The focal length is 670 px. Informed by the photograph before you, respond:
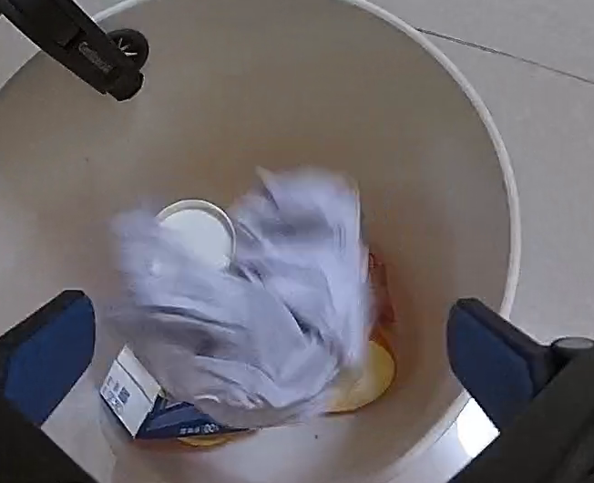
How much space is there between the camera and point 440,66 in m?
0.28

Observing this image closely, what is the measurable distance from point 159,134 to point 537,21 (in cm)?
40.4

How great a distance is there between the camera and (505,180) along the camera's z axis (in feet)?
0.81

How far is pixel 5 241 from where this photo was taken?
31.3 cm

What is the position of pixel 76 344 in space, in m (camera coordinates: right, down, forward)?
(-0.040, 0.019, 0.121)

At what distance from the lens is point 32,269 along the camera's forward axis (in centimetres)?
33.7

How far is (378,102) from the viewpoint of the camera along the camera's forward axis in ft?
1.09

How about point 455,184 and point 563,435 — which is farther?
point 455,184

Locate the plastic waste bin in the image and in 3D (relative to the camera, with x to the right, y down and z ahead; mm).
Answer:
(482, 128), at (73, -43, 263)

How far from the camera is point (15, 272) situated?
321 mm

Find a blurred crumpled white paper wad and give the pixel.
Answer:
(251,307)

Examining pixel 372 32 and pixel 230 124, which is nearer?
pixel 372 32

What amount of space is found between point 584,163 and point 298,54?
0.32 meters

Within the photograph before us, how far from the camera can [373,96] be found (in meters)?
0.33

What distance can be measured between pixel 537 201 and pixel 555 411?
489 mm

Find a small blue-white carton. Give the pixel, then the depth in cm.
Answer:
(140,399), 37.5 cm

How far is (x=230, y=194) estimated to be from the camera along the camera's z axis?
1.443 feet

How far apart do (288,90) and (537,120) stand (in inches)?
11.55

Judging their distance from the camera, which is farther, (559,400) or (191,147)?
(191,147)

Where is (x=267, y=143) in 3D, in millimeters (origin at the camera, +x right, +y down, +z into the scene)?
(-17, -57, 403)
